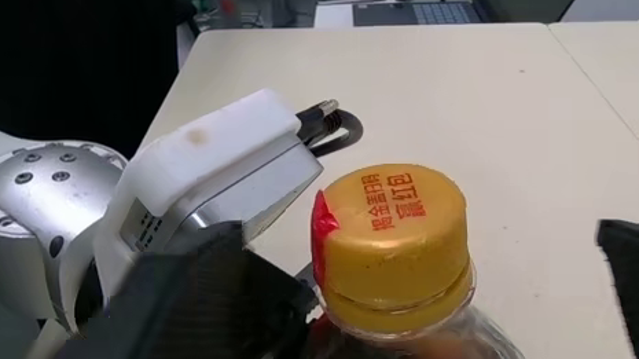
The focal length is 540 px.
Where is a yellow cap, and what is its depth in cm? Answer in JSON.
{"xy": [390, 233], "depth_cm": 9.0}
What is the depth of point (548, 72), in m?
0.549
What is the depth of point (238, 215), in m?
0.120
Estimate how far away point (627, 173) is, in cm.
40.4
